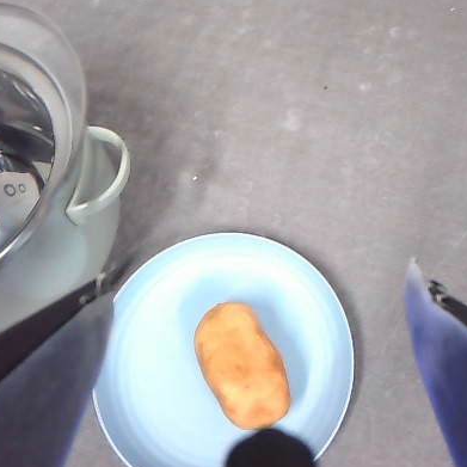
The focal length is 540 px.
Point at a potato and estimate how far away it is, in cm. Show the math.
Pixel: (240, 361)
Opposite edges: (210, 309), (273, 422)
Size in pixels = √((273 - 210)² + (422 - 309)²) = 129 px
Physical size ≈ 9.0 cm
Depth = focal length × physical size / size in pixels = 540 × 9.0 / 129 = 37.7 cm
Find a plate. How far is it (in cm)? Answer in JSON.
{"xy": [165, 425], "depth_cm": 41.1}
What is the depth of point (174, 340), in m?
0.442
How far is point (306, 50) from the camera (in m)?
0.588
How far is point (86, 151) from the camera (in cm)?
39.5
